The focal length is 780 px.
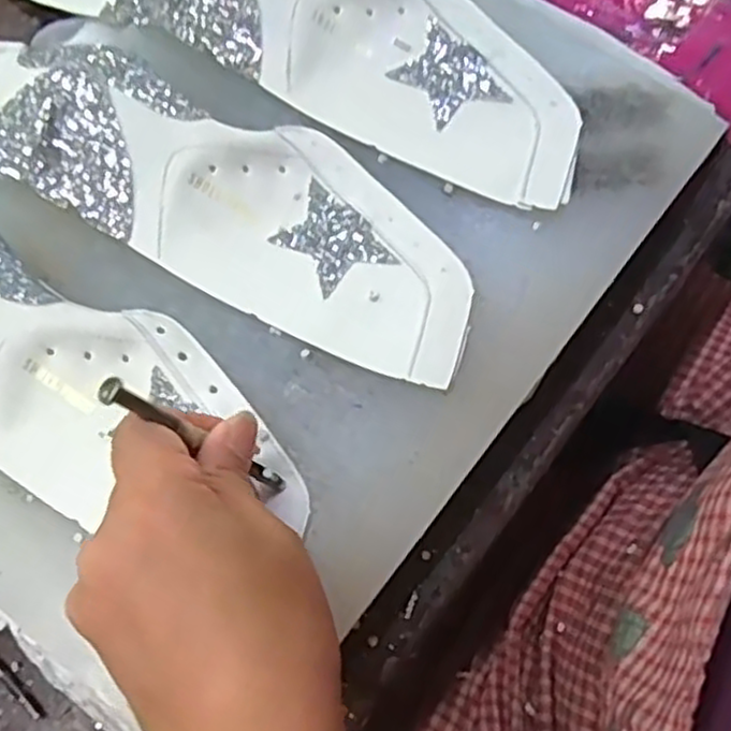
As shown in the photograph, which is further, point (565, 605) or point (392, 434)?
point (565, 605)

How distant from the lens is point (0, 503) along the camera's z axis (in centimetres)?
31.1

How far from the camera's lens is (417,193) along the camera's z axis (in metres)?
0.360

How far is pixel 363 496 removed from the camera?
31.6cm

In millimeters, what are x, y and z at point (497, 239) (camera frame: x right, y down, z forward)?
(59, -56, 350)

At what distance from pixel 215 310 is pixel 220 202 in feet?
0.162

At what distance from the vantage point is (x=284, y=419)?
32.5 centimetres

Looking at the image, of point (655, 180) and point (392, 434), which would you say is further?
point (655, 180)

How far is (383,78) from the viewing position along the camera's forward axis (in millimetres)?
378

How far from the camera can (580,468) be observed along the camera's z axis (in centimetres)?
52.2

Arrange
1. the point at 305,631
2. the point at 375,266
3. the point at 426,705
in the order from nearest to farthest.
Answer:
the point at 305,631 < the point at 375,266 < the point at 426,705

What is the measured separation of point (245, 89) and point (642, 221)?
0.647 ft

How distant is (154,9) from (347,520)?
0.267m

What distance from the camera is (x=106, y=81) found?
0.350m

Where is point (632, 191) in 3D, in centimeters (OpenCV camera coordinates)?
(12.2, -7.9, 36.2)

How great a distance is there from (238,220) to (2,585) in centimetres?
18.3

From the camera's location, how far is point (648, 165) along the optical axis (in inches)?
14.39

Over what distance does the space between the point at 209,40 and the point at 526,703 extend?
1.288 feet

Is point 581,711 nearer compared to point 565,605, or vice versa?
point 581,711

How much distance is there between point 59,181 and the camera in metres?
0.344

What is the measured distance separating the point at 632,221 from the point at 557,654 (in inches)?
9.60

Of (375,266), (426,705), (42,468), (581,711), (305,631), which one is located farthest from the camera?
(426,705)

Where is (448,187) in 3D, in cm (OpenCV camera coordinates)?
(3.8, -8.1, 36.0)
